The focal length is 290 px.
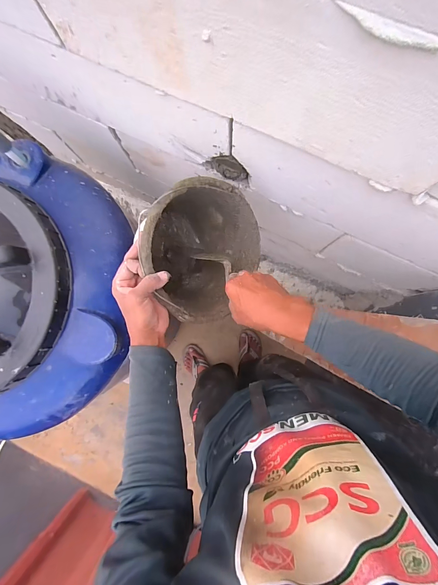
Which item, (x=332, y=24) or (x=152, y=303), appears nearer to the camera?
(x=332, y=24)

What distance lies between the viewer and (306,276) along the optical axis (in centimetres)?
109.6

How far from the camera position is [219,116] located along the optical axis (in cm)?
44.6

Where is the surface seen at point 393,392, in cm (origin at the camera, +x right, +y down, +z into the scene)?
(20.5, 11.7, 33.7)

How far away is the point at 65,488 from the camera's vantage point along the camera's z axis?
1290 mm

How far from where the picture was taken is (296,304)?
1.261ft

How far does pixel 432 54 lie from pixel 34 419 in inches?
31.10

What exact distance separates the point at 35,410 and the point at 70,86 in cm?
64.6

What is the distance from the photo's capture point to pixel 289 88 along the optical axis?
0.34 metres

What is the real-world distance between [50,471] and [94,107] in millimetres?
1474

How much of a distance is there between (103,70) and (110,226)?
0.868ft

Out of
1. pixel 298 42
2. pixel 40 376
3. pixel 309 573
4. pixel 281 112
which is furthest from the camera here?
pixel 40 376

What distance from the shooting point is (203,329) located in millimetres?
1403

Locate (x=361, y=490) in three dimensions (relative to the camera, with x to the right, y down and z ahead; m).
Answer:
(0.117, 0.162, 0.235)

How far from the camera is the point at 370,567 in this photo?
0.579ft

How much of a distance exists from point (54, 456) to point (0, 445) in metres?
0.41

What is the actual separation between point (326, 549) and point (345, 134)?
0.42 metres

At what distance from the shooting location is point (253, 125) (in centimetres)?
42.6

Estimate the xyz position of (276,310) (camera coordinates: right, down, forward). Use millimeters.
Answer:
(78, 24, 387)

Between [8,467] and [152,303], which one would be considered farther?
[8,467]

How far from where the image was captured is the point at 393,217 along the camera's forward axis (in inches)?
19.69

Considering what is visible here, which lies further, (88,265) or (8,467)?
(8,467)

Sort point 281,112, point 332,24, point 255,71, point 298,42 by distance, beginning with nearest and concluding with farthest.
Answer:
point 332,24 → point 298,42 → point 255,71 → point 281,112
